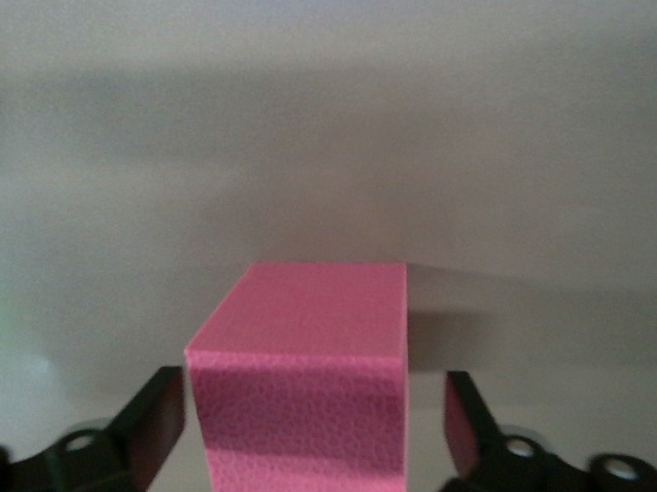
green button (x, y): No green button in view.
